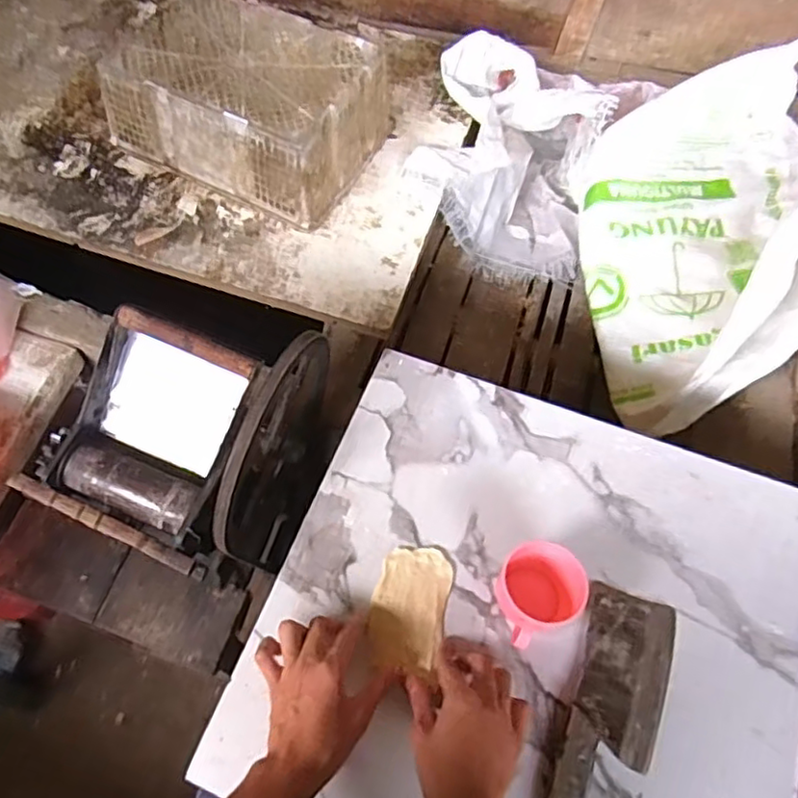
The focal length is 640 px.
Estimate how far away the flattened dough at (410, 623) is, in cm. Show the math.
Edge pixels: (424, 547), (395, 673)
Real size ≈ 12.8 cm
Size in pixels = √((424 - 395)² + (673 - 547)²) = 129 px
Distance from the camera = focal length × real size / size in pixels = 640 × 12.8 / 129 = 63.5 cm
